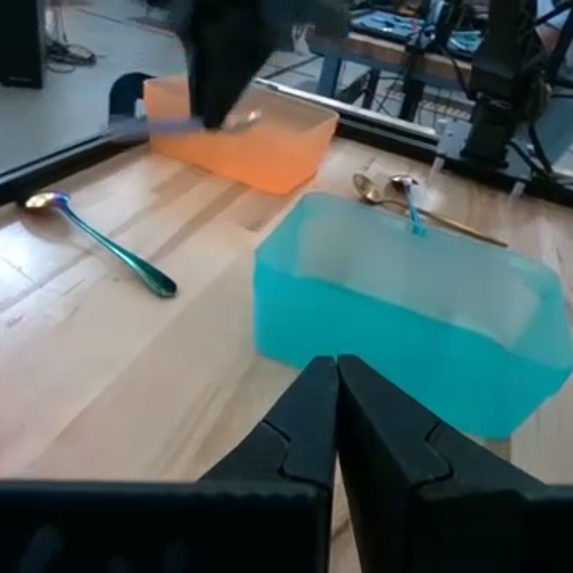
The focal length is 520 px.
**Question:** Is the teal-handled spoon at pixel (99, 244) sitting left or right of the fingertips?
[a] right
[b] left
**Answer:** b

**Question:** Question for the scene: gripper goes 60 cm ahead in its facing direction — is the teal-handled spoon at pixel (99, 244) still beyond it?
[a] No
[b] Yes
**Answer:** a

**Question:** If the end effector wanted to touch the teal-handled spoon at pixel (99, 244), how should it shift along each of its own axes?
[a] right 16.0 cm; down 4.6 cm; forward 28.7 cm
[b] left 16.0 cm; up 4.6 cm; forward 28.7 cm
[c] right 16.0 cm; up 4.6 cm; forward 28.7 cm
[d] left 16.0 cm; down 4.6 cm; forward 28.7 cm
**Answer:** d

